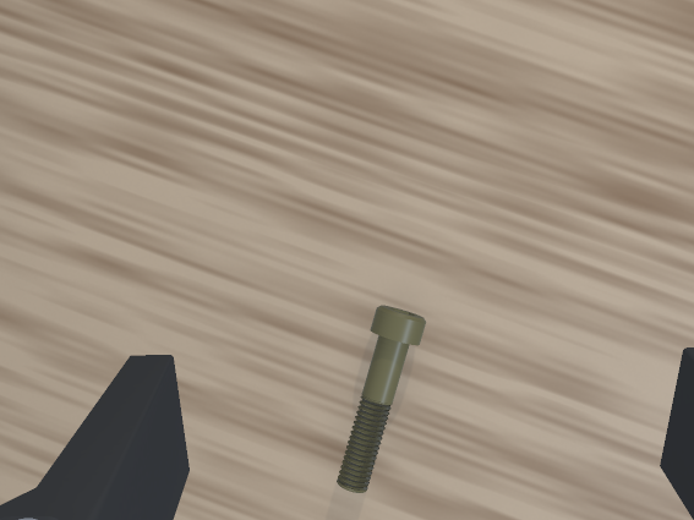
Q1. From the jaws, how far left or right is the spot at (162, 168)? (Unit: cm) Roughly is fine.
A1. I'd say 7 cm to the left.

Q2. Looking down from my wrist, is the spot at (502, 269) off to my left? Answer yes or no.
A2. no

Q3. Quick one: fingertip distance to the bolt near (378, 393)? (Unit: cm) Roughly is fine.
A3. It's 9 cm.

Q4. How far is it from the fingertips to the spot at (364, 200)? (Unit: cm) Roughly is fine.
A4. About 11 cm.

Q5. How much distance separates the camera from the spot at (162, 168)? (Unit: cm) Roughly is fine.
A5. Around 22 cm.

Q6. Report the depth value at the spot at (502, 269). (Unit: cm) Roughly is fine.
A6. 21 cm from the camera.

